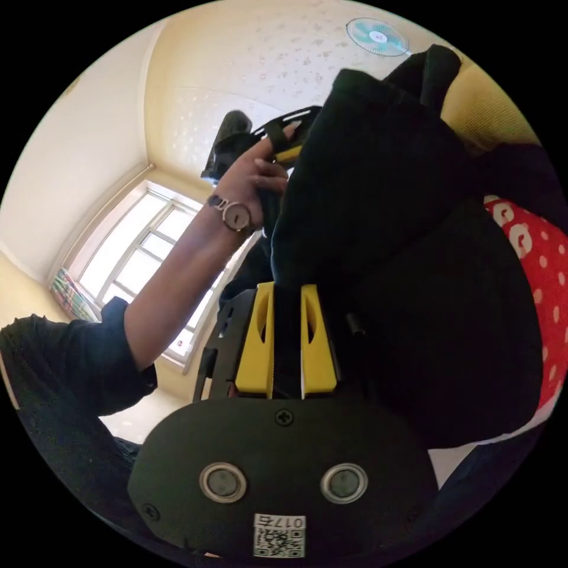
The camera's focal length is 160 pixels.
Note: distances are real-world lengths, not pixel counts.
The distance from point (175, 345) to point (145, 280) is 0.90 m.
From the viewpoint of this photo, point (145, 280) is 1.62 m away.
From the lens, point (175, 345) is about 1.50 m away.
